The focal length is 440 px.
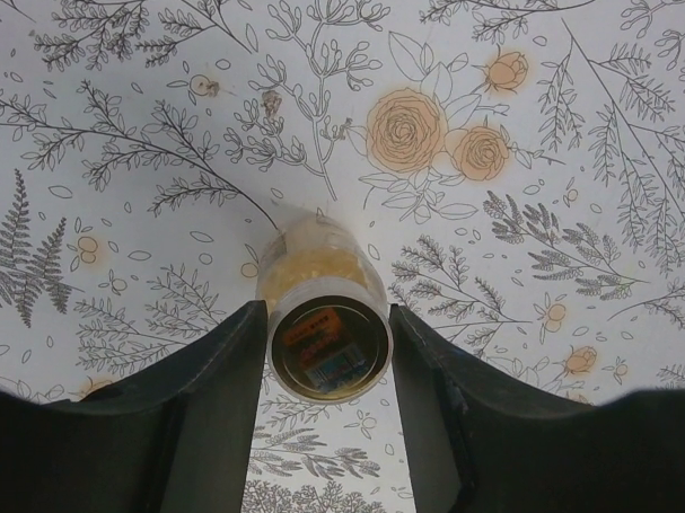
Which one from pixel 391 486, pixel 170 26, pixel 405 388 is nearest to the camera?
pixel 405 388

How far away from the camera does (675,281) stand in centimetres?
25.8

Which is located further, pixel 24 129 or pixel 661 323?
pixel 661 323

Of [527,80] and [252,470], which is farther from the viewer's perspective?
[252,470]

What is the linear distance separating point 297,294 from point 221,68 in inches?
4.77

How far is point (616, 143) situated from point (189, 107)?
21.4 centimetres

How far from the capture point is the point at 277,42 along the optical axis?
0.645ft

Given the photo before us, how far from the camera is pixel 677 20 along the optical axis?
0.22 meters

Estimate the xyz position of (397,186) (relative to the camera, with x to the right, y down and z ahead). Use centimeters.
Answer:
(2.7, -3.5, 22.2)

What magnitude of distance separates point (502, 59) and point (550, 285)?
0.403ft

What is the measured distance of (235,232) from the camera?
0.716ft

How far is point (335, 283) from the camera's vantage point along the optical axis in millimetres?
138

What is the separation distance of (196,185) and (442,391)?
0.550 feet

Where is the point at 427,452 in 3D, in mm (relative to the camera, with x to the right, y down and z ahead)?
(17, 41, 91)

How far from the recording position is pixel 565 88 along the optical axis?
0.22 metres

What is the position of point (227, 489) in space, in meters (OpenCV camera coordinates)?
(-0.026, 0.052, 0.097)

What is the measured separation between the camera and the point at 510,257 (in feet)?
0.79

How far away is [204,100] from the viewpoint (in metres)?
0.20

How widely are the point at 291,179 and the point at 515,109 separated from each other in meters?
0.12

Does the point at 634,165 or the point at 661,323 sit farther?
the point at 661,323

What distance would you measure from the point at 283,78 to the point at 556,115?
0.14 m

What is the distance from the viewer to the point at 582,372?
269 mm

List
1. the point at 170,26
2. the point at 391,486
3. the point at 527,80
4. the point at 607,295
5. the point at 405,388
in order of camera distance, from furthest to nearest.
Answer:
the point at 391,486, the point at 607,295, the point at 527,80, the point at 170,26, the point at 405,388
